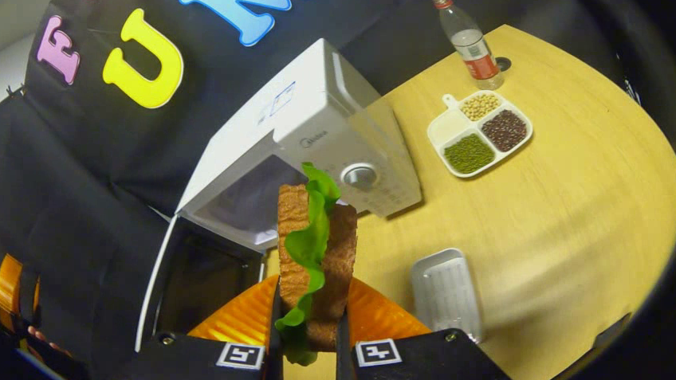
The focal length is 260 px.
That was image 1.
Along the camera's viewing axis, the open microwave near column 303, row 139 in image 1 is 27.7 cm out.
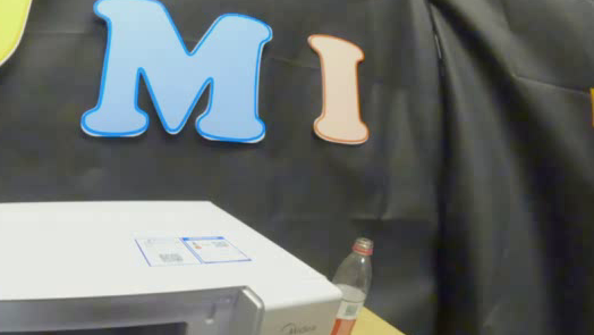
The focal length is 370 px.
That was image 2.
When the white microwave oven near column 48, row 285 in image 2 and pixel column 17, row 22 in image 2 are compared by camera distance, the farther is pixel column 17, row 22 in image 2.
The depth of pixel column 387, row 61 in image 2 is 98.5 cm.
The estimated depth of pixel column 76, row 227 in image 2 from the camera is 30.6 cm.
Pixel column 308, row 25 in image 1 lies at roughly 47.8 cm from the camera.
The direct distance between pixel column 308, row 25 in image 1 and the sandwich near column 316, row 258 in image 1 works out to 60.4 cm.
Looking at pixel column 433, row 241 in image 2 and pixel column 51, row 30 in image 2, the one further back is pixel column 433, row 241 in image 2.
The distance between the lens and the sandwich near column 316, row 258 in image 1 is 10.6 cm.
